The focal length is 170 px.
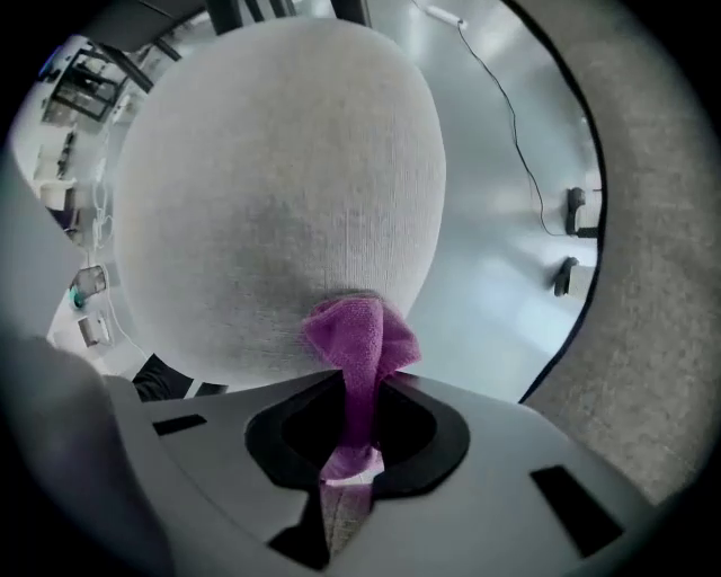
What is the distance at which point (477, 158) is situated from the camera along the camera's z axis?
18.87 inches
